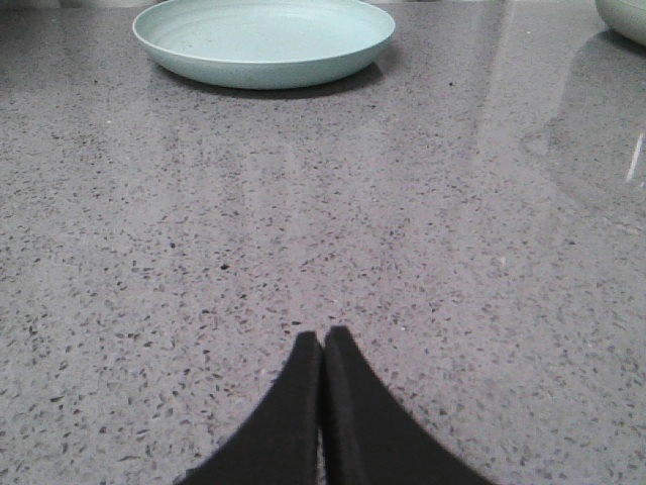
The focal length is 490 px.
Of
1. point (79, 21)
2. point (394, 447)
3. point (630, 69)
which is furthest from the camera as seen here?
point (79, 21)

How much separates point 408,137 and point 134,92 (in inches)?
7.51

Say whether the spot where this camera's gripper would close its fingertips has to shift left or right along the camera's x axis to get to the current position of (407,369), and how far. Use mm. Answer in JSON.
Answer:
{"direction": "right", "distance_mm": 26}

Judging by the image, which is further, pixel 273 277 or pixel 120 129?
pixel 120 129

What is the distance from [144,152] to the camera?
278 mm

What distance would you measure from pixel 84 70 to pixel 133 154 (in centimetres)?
14.5

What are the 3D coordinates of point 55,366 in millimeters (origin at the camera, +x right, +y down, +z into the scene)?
(-90, 44, 164)

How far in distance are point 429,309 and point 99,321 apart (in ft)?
0.40

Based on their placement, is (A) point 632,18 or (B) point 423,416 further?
(A) point 632,18

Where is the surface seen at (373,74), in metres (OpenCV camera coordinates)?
(0.036, -0.121, 0.379)

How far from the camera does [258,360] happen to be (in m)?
0.17

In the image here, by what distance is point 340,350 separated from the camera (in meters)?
0.10

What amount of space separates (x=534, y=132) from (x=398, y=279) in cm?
16.6

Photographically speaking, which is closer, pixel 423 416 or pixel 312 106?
pixel 423 416

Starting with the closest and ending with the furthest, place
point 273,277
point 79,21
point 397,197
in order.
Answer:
point 273,277
point 397,197
point 79,21

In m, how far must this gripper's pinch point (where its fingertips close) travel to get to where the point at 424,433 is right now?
0.05

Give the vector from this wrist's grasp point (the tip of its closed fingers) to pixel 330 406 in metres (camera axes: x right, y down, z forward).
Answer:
(0.000, 0.000, -0.027)

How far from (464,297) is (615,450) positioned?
68mm

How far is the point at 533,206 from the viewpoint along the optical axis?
0.24 m

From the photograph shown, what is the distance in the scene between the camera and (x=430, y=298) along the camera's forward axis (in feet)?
0.63

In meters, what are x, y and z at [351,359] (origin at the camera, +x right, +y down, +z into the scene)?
(0.005, 0.025, 0.097)

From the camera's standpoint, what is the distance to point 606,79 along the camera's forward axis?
37.8 cm

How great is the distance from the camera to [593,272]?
206mm

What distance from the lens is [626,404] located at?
0.16 meters

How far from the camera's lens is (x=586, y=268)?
209 millimetres

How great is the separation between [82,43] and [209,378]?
0.37 metres

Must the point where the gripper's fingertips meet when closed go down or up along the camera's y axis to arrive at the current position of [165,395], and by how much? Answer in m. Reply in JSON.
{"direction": "down", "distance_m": 0.020}
